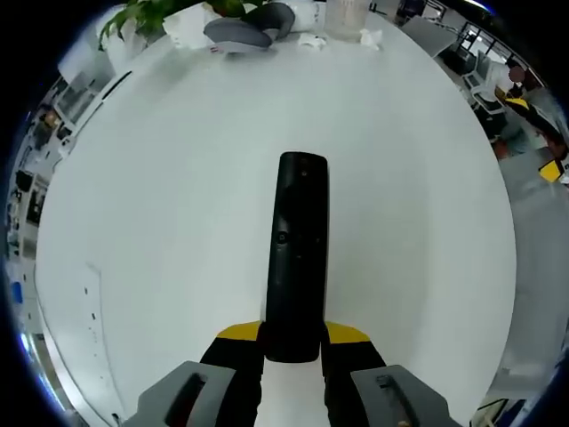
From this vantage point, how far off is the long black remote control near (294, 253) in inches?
4.4 in
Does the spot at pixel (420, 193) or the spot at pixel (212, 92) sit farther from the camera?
the spot at pixel (212, 92)
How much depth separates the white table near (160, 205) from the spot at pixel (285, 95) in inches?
1.1 in
